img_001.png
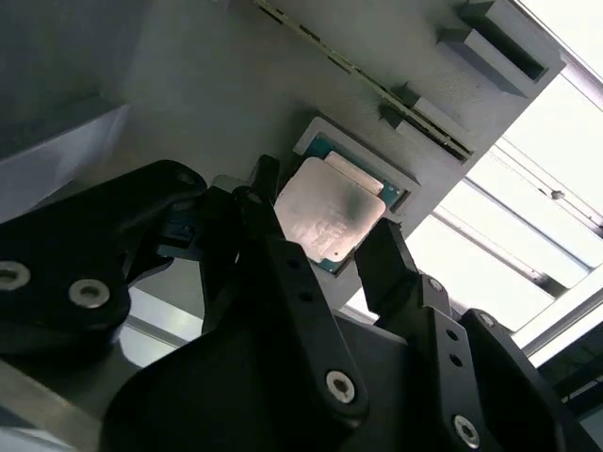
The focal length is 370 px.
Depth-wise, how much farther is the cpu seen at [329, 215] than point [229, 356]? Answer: Around 3.8 inches, I think.
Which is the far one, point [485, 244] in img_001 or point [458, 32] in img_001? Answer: Point [485, 244] in img_001.
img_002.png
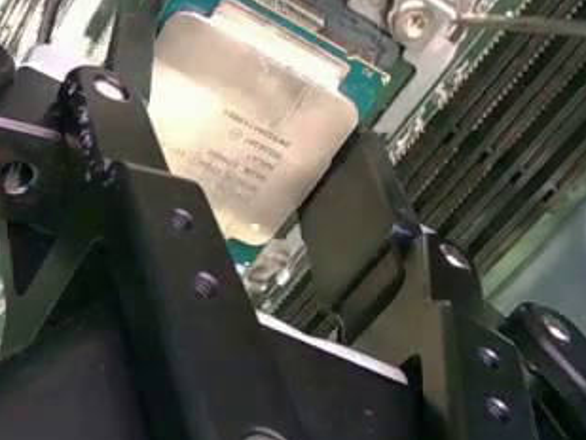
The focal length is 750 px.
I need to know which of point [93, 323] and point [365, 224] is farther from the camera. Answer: Point [365, 224] is further.
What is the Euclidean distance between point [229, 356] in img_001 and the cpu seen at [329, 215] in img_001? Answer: 4.1 inches or so.
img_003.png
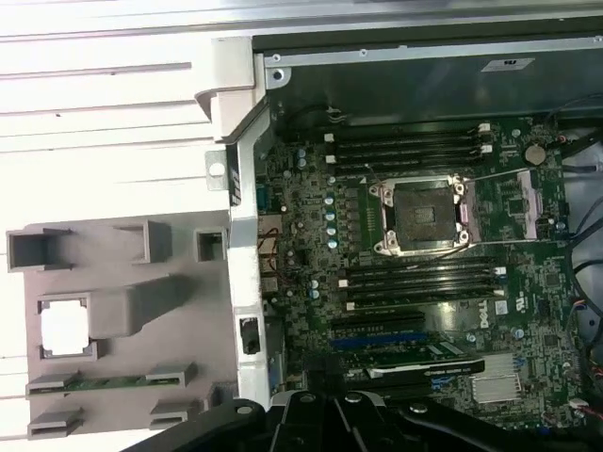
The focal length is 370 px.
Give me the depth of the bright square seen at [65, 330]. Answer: Looks like 13.6 inches.
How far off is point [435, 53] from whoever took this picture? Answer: Around 8.4 inches.
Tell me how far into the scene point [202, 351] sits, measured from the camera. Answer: 14.3 inches from the camera.
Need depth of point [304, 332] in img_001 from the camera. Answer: Point [304, 332] in img_001 sits about 2.7 inches away.
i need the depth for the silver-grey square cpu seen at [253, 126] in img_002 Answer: Around 5.6 inches.
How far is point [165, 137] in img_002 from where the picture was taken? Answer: I'd say 5.6 inches.
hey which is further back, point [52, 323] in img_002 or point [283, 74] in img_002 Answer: Point [283, 74] in img_002 is farther.
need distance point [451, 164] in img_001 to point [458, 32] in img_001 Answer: Somewhere around 1.9 inches.
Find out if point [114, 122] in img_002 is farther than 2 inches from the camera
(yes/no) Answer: Yes.
